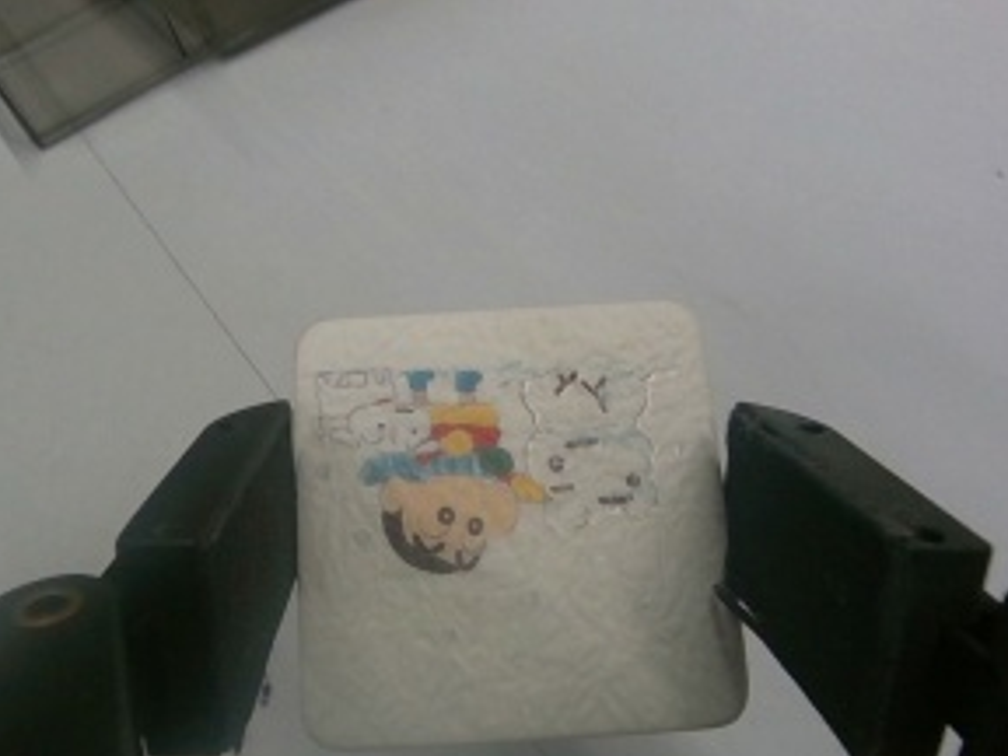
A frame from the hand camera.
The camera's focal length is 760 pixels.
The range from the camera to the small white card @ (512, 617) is 86 millimetres.
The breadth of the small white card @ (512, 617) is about 50 millimetres.
